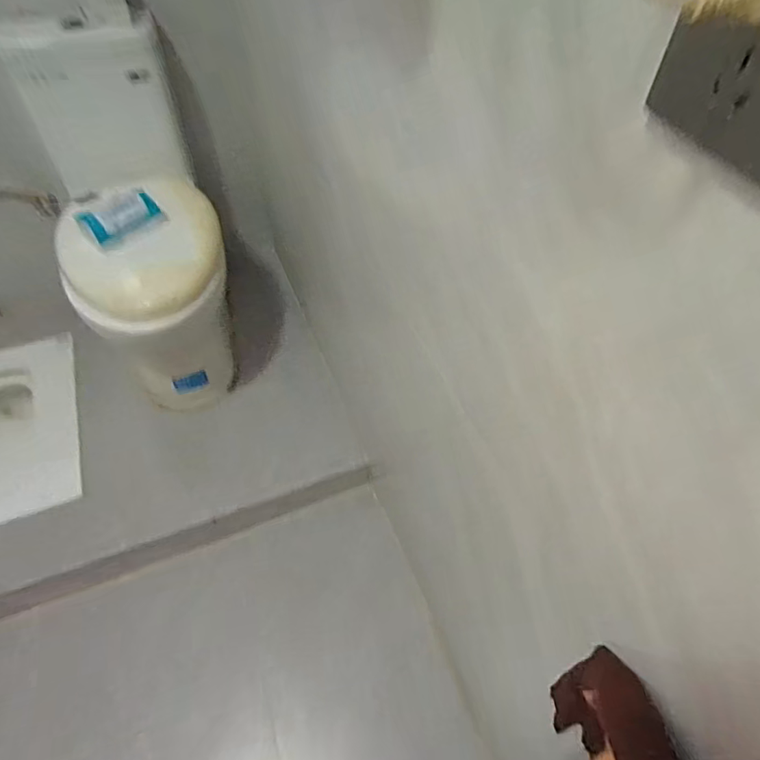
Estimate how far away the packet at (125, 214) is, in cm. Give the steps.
Edge pixels: (86, 234), (154, 200)
Physical size ≈ 17.0 cm
Size in pixels = √((154 − 86)² + (234 − 200)²) = 76 px
Focal length ≈ 530 px
Distance = focal length × physical size / size in pixels = 530 × 17.0 / 76 = 118.6 cm
